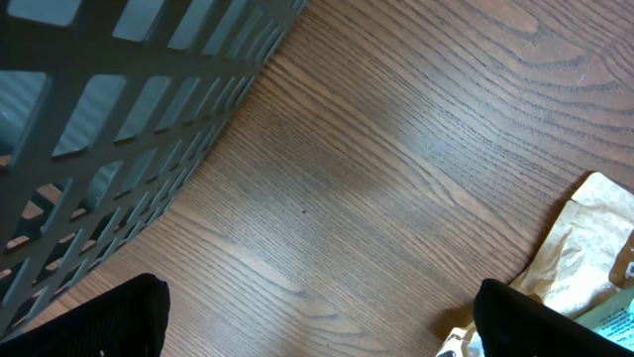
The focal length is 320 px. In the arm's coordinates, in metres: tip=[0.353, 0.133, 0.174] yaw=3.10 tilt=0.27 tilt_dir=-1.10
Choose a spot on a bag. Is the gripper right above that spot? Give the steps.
Bag: at (584, 259)
Spot straight below the gripper: (346, 172)
Offset right in the image ≈ 0.193 m
Offset up in the image ≈ -0.062 m
Image right, in the arm's axes = (cos(yaw), sin(yaw)) = (cos(3.10), sin(3.10)) = (-0.999, 0.042)
Image up, in the arm's axes = (-sin(yaw), cos(yaw)) = (-0.042, -0.999)
Move = offset right × image right + offset up × image up = 0.193 × (-0.999, 0.042) + (-0.062) × (-0.042, -0.999) = (-0.190, 0.070) m
New position = tip + move = (0.353, 0.133) + (-0.190, 0.070) = (0.163, 0.203) m
Distance to move = √((-0.190)² + 0.070²) = 0.202 m
Lined up (within 0.02 m)? 0.202 ≥ 0.02, so no
